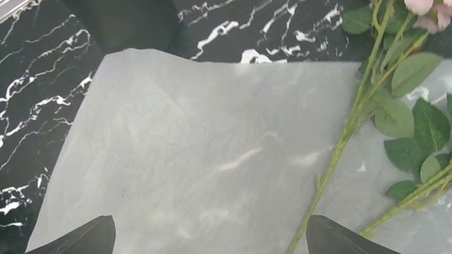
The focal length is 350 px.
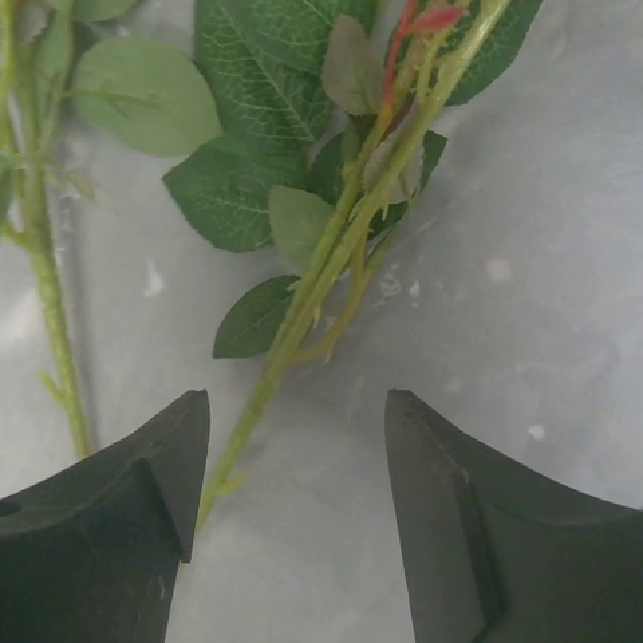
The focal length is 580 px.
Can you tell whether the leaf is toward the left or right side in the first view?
Right.
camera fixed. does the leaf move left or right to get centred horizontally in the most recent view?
Right.
